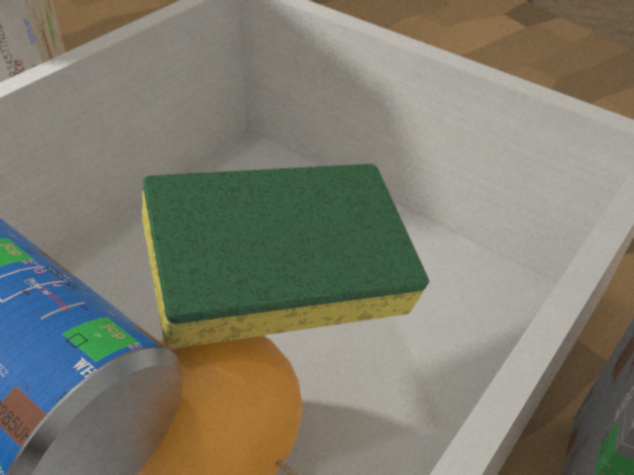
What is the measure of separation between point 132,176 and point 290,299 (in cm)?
21.8

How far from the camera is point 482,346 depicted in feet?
1.21

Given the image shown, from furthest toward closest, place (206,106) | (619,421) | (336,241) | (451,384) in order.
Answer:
(206,106), (451,384), (336,241), (619,421)

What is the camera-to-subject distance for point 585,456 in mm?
282

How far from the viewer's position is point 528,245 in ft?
1.32

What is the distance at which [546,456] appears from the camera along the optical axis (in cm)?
32.6

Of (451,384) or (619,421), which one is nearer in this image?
(619,421)

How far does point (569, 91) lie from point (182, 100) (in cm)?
34.7

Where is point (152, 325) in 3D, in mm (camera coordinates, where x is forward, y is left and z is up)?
(373, 96, -51)

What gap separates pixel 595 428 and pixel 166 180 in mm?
217

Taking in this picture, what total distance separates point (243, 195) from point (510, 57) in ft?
1.39

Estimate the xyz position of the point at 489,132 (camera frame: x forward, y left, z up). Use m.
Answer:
(0.373, -0.100, 0.061)

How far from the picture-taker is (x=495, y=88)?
35.4 centimetres

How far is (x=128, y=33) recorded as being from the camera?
38.0 centimetres

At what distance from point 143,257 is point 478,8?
475 mm

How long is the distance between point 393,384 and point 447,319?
0.190 ft

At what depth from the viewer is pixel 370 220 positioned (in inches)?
11.63

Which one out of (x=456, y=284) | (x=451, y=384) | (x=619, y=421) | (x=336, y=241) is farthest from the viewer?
(x=456, y=284)

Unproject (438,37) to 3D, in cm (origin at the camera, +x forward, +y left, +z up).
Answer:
(64.0, -12.1, 20.0)

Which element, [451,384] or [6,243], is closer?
[6,243]

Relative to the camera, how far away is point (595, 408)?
0.29 meters

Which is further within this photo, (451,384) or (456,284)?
(456,284)

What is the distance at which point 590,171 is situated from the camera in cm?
34.7
